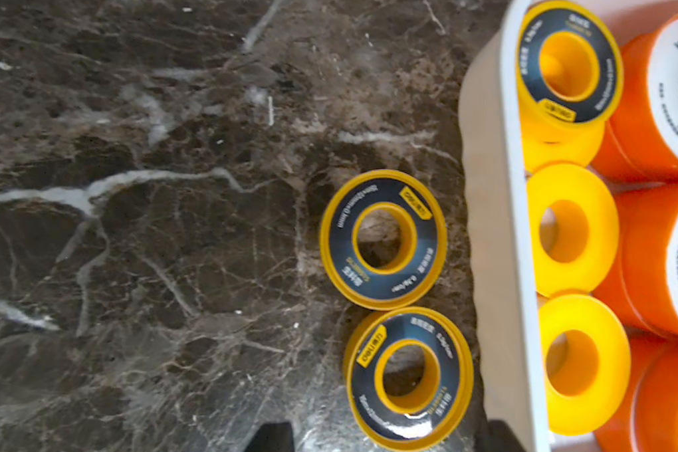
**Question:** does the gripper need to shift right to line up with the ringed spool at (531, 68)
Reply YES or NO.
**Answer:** YES.

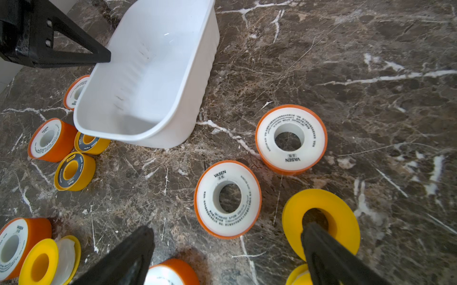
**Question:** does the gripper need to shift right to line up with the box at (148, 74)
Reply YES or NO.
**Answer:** NO.

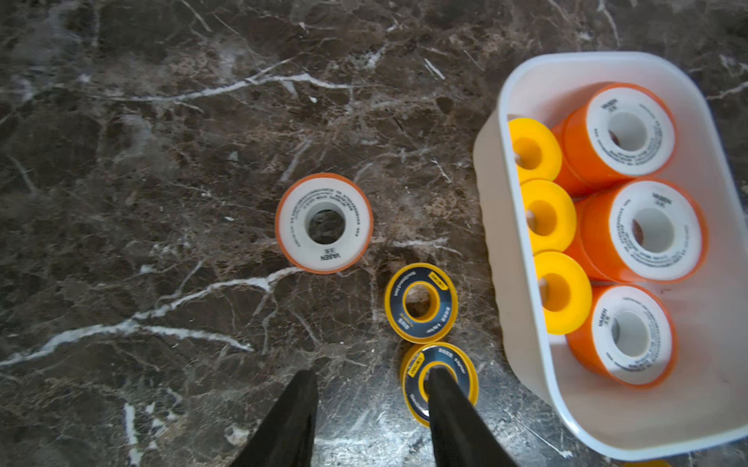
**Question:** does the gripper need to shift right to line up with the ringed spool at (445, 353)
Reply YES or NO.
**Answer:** YES.

